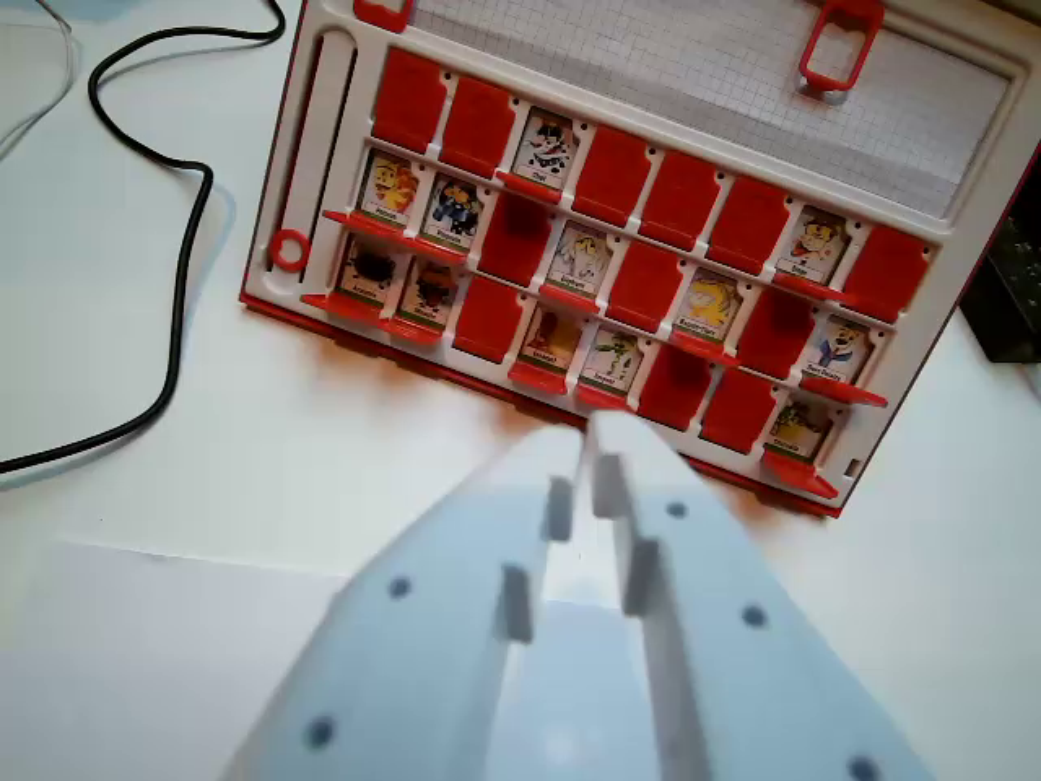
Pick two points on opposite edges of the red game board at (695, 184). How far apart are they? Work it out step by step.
Actual span: about 30.2 cm
Endpoints: (295, 39), (963, 281)
Span in pixels = sqrt((963 - 295)^2 + (281 - 39)^2) = 710 px
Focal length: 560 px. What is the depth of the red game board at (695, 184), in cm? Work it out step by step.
Depth = focal length * actual span / span in pixels = 560 * 30.2 / 710 = 23.8 cm
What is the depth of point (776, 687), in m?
0.05
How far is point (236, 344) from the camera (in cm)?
26.9
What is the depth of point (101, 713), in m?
0.19
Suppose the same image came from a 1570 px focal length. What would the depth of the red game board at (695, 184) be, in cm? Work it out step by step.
Depth = focal length * actual span / span in pixels = 1570 * 30.2 / 710 = 66.8 cm
